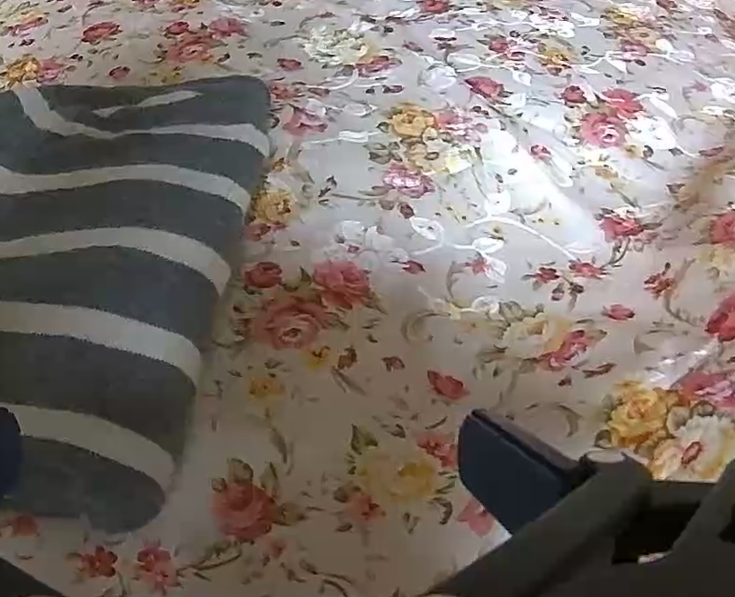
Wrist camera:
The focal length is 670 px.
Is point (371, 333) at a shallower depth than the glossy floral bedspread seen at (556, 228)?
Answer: yes
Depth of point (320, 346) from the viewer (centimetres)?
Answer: It's about 26cm away.
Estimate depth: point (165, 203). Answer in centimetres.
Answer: I'd say 24cm.
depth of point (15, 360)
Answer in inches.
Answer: Its depth is about 8in.
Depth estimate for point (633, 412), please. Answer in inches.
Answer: About 8in from the camera.
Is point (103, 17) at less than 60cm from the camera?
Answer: yes
